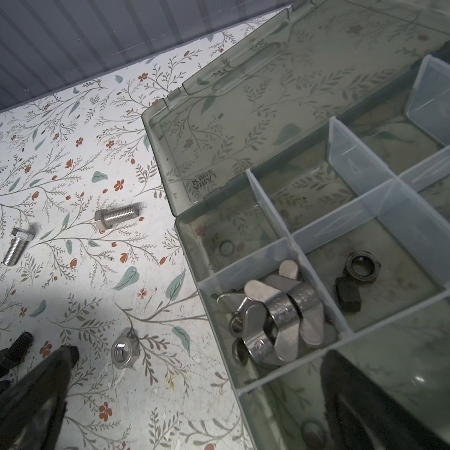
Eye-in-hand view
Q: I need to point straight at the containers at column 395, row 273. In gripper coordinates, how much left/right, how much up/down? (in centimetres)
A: 14.9 centimetres right, then 3.0 centimetres down.
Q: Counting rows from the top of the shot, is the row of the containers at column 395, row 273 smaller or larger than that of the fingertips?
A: Smaller.
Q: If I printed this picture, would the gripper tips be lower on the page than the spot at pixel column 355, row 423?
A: No.
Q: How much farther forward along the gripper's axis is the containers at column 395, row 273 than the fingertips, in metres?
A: 0.086 metres.
